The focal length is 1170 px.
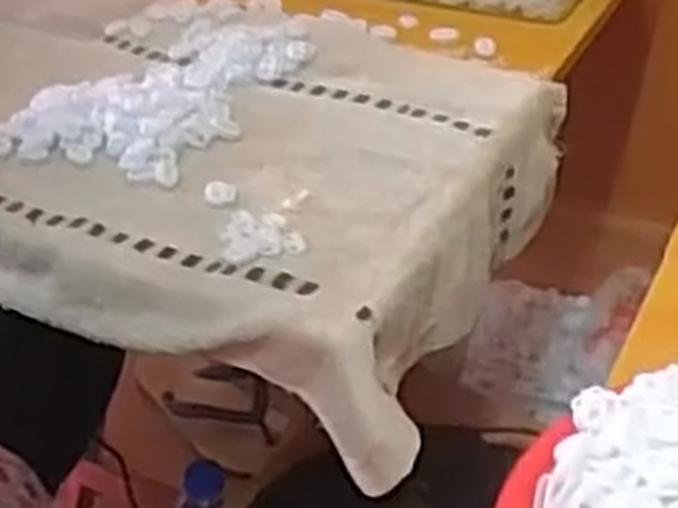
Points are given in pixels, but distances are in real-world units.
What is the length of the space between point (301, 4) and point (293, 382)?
0.404 metres

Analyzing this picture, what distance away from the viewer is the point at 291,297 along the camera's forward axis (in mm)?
643

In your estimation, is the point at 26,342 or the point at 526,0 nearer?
the point at 26,342

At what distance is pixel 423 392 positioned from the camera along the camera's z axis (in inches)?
38.84

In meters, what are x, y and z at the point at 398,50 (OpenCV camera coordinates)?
(0.042, -0.146, 0.837)

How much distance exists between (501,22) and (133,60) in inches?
10.67

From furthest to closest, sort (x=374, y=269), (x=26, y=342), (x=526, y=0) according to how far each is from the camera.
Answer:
(x=526, y=0)
(x=26, y=342)
(x=374, y=269)

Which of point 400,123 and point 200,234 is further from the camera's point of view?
point 400,123

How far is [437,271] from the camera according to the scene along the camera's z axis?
0.688m

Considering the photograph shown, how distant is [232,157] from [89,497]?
1.677 feet

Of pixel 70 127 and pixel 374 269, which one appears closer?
pixel 374 269

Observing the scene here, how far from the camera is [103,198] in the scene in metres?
0.714

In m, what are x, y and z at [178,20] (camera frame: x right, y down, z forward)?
(-0.122, -0.178, 0.881)

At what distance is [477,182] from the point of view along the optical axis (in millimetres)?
719

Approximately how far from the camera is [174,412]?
1.235 m

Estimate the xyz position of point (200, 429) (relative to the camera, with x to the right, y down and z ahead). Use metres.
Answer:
(-0.144, 0.182, 1.225)

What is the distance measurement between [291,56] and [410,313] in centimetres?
24.7

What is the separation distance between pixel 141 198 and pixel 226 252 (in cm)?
8.0

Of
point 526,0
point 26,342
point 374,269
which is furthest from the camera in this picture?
point 526,0

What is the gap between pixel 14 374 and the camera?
757 mm

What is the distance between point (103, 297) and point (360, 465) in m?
0.174

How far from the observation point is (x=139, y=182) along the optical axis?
2.371ft

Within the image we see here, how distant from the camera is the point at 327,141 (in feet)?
2.485
